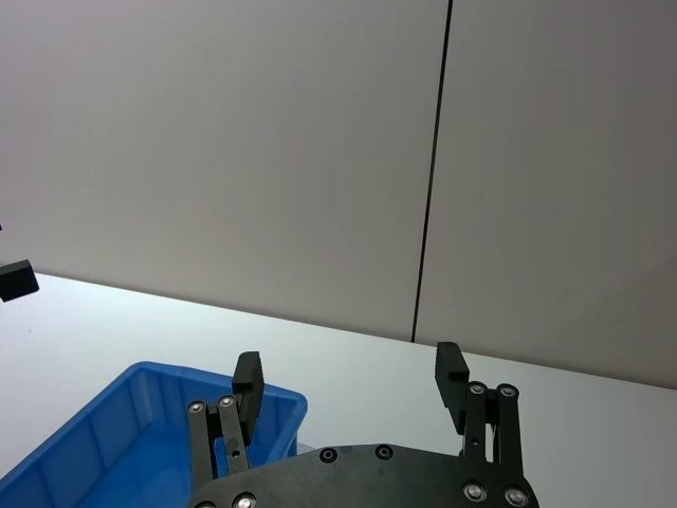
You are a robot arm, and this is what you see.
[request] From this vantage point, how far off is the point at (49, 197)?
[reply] 67.5 centimeters
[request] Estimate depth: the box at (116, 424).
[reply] 37.7 centimeters
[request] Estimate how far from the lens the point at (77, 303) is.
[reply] 64.6 centimeters
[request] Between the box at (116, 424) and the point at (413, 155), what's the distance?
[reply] 41.2 centimeters
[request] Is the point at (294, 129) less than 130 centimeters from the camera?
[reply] Yep
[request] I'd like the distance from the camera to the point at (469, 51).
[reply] 43.1 centimeters
